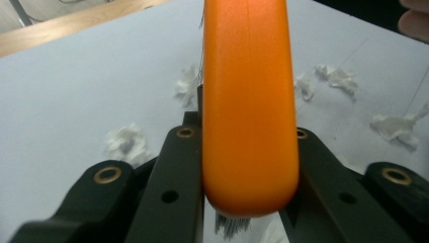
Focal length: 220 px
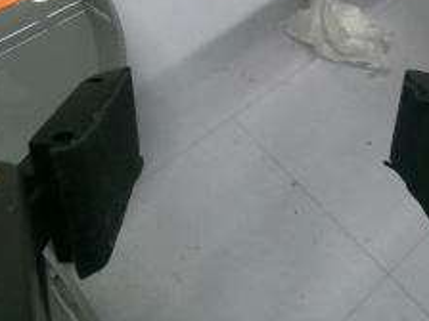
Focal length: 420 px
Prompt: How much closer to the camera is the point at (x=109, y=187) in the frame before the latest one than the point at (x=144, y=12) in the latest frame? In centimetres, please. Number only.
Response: 16.4

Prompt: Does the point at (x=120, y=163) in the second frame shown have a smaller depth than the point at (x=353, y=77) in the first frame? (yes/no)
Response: yes

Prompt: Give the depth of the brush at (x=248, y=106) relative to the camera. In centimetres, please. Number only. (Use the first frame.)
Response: 6.7

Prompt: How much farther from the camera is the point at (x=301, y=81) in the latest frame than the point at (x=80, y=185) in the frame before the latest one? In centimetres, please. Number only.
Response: 13.6

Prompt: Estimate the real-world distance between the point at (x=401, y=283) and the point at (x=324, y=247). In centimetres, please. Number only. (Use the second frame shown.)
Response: 3.1

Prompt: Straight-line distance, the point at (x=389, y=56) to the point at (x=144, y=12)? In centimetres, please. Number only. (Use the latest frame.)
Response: 13.1

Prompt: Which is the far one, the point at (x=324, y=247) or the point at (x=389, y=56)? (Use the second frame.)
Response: point at (x=389, y=56)

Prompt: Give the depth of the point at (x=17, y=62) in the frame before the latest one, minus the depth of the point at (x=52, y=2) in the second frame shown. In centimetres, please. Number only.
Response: 3.7

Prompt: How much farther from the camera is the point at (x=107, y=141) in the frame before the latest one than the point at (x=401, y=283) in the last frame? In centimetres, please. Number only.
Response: 4.0

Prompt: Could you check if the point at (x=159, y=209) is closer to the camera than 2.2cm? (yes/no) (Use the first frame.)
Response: no

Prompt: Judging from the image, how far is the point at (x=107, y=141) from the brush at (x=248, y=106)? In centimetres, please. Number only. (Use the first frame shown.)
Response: 16.4

